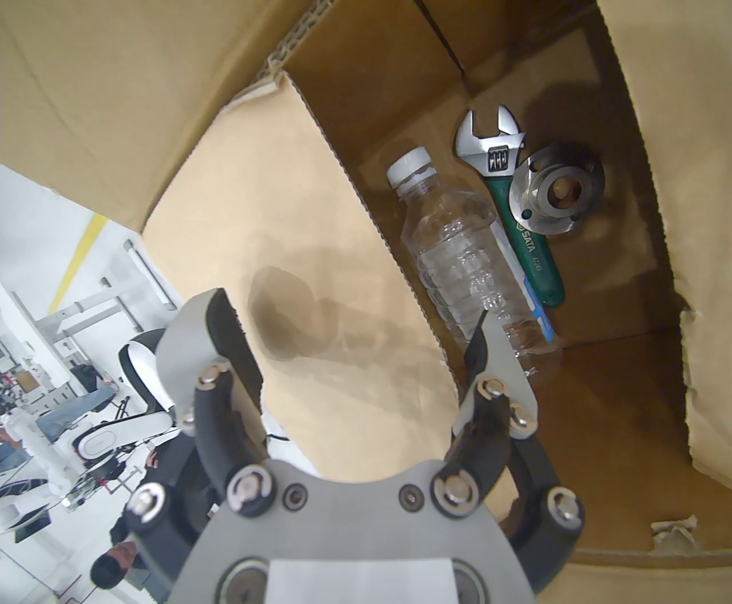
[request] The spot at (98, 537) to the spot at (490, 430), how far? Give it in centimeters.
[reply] approximately 751.5 centimeters
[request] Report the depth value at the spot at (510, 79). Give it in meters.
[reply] approximately 0.156 meters
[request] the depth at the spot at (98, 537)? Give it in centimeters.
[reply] approximately 432.1 centimeters
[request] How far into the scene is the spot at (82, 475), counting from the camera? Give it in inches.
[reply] approximately 47.1 inches
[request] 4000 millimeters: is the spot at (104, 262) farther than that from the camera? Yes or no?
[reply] no
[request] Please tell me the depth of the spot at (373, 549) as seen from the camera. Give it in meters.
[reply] approximately 0.051 meters
